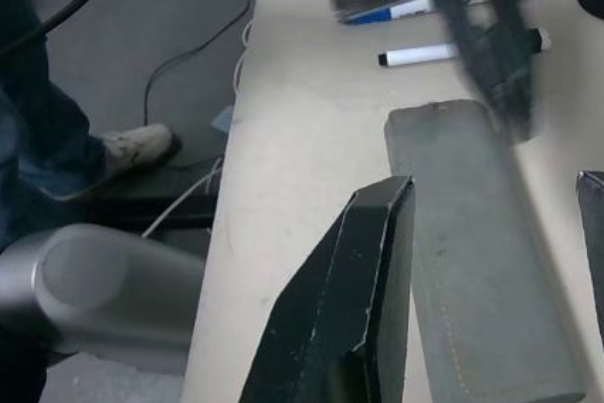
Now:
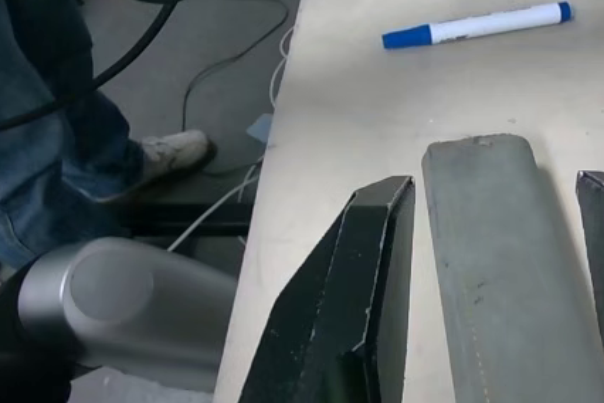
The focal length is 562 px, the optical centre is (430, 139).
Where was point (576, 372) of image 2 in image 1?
[534, 316]
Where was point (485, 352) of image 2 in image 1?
[449, 302]
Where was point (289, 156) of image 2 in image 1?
[254, 131]
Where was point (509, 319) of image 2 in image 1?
[471, 272]
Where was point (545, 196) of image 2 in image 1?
[502, 157]
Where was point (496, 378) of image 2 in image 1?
[460, 325]
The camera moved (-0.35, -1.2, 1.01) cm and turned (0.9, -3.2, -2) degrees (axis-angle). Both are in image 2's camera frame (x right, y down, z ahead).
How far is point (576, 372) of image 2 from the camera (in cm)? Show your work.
In image 1: (534, 316)
Lens distortion: small
Corrected for the turn = (534, 316) rotated by (-0.9, 3.2, 2) degrees = (561, 332)
Disparity in y = 332 − 372 = -40 px
Pixels from centre = 332 − 139 = 193 px
Depth = (focal length × move down − pixels from centre × move ahead) ÷ disparity = (562 × (-1.2) − 193 × 1.01) ÷ (-40) = (-674.4 − 194.93) ÷ (-40) = -869.33 ÷ (-40) = 21.7 cm
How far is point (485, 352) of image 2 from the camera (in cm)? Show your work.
In image 1: (449, 302)
Lens distortion: small
Corrected for the turn = (449, 302) rotated by (-0.9, 3.2, 2) degrees = (475, 313)
Disparity in y = 313 − 352 = -39 px
Pixels from centre = 313 − 139 = 174 px
Depth = (focal length × move down − pixels from centre × move ahead) ÷ disparity = (562 × (-1.2) − 174 × 1.01) ÷ (-39) = (-674.4 − 175.74) ÷ (-39) = -850.14 ÷ (-39) = 21.8 cm
